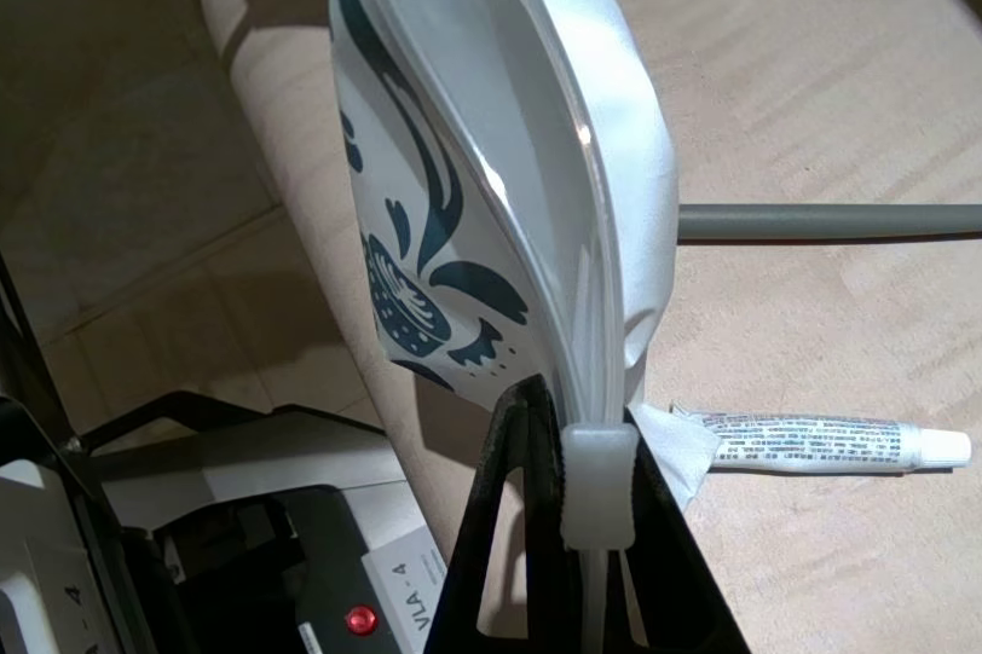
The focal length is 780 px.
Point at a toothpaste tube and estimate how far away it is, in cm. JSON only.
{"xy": [827, 445], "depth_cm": 19.8}
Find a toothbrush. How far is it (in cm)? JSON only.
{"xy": [925, 221], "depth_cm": 21.4}
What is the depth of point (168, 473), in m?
0.795
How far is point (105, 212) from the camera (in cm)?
122.1
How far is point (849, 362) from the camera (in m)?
0.211
